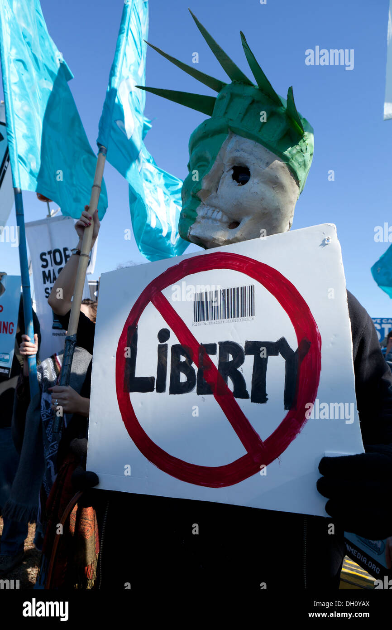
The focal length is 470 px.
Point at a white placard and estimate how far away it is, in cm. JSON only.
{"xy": [258, 373], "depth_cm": 81.1}
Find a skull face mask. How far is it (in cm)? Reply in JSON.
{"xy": [240, 156], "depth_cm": 105.6}
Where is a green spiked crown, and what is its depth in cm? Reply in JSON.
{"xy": [248, 108], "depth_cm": 106.9}
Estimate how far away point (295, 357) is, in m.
0.792
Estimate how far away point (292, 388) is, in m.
0.784
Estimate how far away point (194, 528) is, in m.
0.888
